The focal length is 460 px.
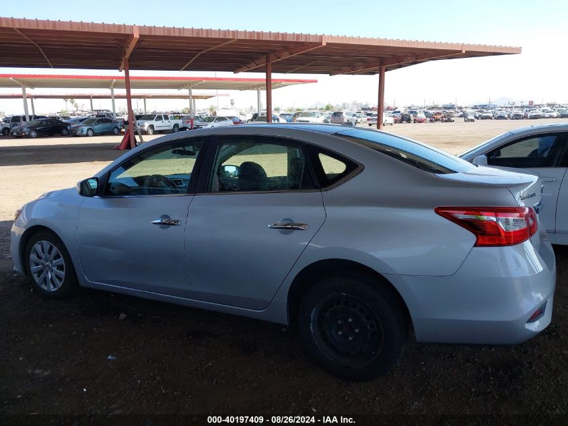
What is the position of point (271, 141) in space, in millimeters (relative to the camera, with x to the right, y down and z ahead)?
(-89, -510, 3305)

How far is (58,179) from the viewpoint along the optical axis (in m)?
12.5

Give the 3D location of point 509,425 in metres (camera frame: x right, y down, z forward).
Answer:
(1.26, 1.18, 2.57)

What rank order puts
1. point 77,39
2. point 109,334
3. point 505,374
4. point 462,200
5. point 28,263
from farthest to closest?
1. point 77,39
2. point 28,263
3. point 109,334
4. point 505,374
5. point 462,200

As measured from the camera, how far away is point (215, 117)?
128 ft

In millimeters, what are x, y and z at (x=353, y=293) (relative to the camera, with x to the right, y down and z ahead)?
(427, 495, 2836)

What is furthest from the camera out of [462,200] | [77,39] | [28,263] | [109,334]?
[77,39]

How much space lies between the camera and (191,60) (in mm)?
20925

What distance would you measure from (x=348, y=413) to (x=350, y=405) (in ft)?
0.23

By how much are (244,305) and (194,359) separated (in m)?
0.54

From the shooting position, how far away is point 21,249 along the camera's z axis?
443 cm

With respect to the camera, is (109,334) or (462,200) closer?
(462,200)

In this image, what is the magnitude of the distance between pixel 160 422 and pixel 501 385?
2127 mm

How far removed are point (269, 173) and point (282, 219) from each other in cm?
57

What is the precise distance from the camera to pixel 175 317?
4.06 metres

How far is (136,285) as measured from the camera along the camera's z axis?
12.3ft

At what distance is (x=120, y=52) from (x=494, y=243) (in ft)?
61.3

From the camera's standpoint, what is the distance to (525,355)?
131 inches

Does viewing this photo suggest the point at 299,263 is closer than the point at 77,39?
Yes

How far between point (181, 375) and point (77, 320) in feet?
4.58

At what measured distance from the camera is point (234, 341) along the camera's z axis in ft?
11.8

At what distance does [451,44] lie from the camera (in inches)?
734

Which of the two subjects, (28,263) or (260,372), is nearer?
(260,372)
